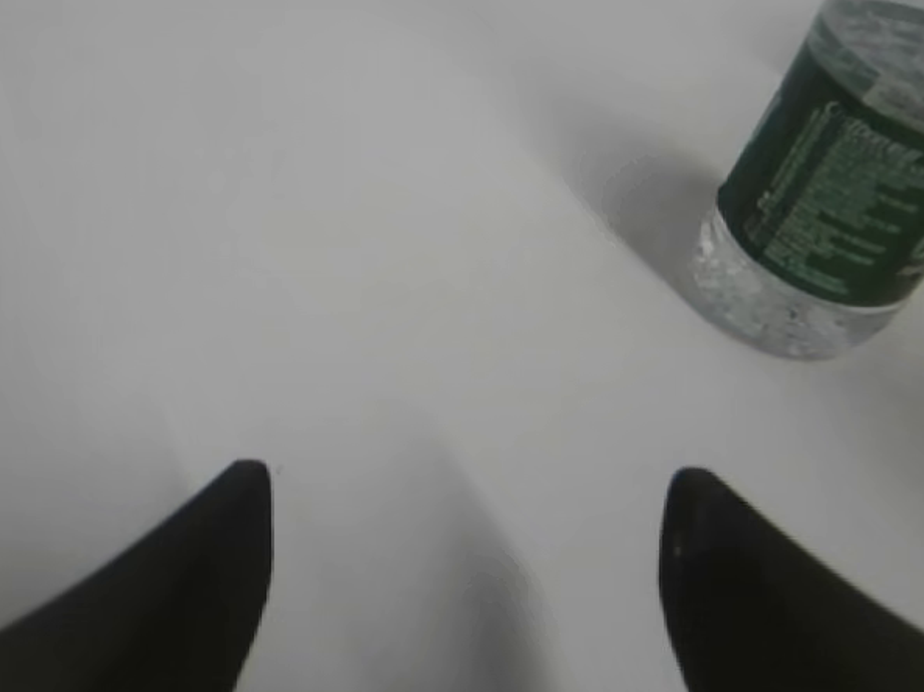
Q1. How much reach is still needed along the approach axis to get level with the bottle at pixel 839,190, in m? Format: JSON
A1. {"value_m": 0.058}

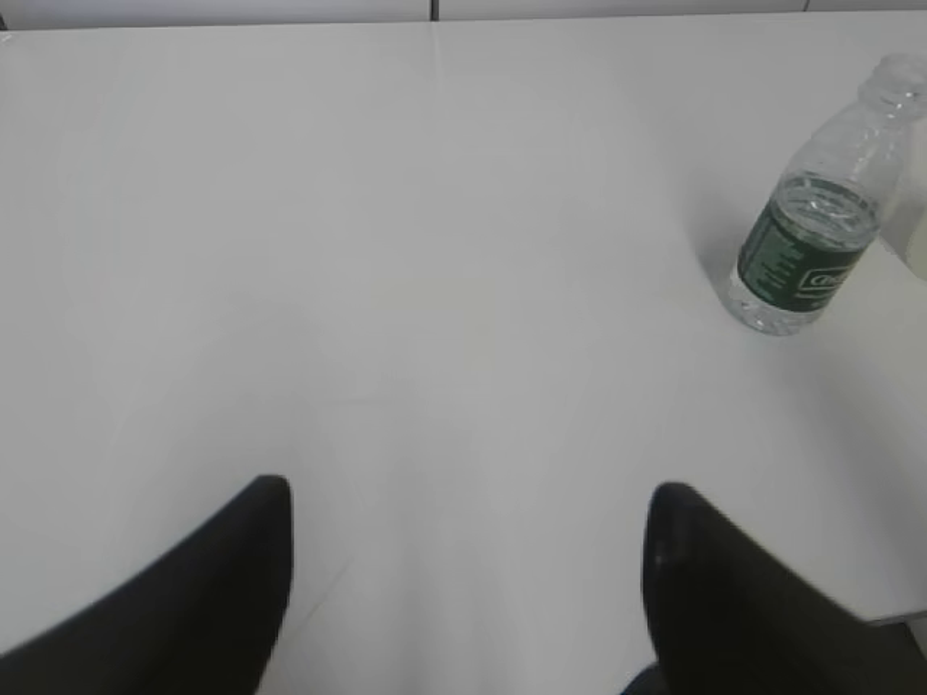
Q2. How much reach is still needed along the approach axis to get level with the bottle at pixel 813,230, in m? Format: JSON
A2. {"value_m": 0.241}

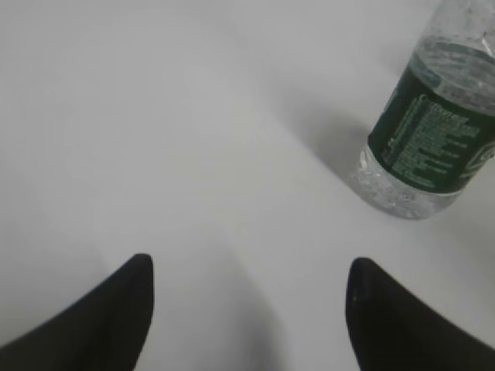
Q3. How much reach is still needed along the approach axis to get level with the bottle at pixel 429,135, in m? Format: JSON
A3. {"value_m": 0.054}

